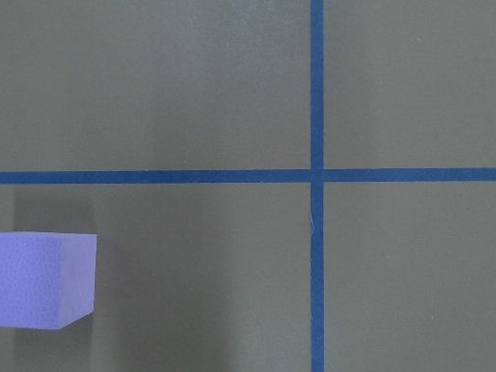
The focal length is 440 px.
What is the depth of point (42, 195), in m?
0.352
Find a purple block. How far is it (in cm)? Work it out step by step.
Location: (32, 279)
Opposite edges: (31, 328), (35, 232)
Size in the image = √((35 − 31)² + (328 − 232)²) = 96 px
Actual size ≈ 6.3 cm
Distance from the camera = focal length × actual size ÷ size in the image = 440 × 6.3 ÷ 96 = 28.9 cm
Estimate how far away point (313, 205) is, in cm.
34.1
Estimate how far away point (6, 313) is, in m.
0.289
